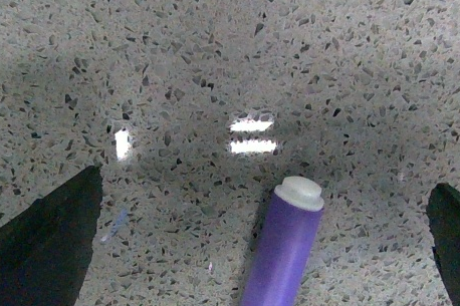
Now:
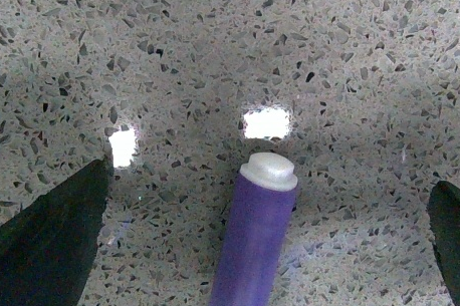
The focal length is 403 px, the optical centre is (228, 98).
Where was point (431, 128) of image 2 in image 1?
[436, 160]
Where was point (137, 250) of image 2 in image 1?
[178, 257]
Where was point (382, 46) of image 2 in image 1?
[398, 88]
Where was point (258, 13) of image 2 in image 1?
[296, 55]
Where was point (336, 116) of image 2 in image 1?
[357, 147]
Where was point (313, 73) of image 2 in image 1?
[340, 109]
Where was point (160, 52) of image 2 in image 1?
[210, 85]
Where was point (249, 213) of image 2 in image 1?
[282, 228]
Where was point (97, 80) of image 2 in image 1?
[155, 107]
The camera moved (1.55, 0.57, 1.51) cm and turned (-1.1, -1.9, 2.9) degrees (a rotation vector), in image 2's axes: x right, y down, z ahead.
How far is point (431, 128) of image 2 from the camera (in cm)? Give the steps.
Same point in image 1: (436, 160)
Lens distortion: small
With the camera's turn undone = (436, 160) rotated by (1.1, 1.9, -2.9) degrees = (455, 142)
Disparity in x = 455 - 431 = 24 px
Pixels from centre = 455 - 228 = 227 px
Depth = (focal length · move right - pixels from centre · move ahead) / disparity = (403 · 1.55 - 227 · 1.51) / 24 = (624.65 - 342.77) / 24 = 281.88 / 24 = 11.7 cm
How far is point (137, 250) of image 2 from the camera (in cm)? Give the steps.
Same point in image 1: (178, 257)
Lens distortion: small
With the camera's turn undone = (178, 257) rotated by (1.1, 1.9, -2.9) degrees = (200, 250)
Disparity in x = 200 - 137 = 63 px
Pixels from centre = 200 - 228 = -28 px
Depth = (focal length · move right - pixels from centre · move ahead) / disparity = (403 · 1.55 - (-28) · 1.51) / 63 = (624.65 - (-42.28)) / 63 = 666.93 / 63 = 10.6 cm
